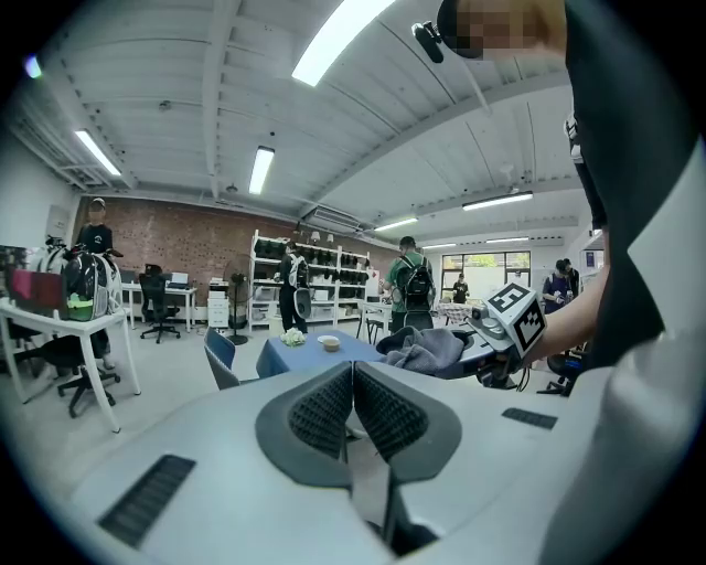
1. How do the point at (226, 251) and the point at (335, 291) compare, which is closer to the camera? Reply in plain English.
The nearer one is the point at (226, 251).
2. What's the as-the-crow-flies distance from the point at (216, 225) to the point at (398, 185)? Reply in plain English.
The distance is about 4.00 metres.
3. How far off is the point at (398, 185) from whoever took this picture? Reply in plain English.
2.87 metres or so.
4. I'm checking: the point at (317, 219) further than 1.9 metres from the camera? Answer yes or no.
yes
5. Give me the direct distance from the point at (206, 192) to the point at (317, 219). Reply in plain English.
~2.76 metres
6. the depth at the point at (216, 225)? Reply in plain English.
That's 3.07 metres.
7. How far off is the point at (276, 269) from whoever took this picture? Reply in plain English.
Around 3.80 metres.
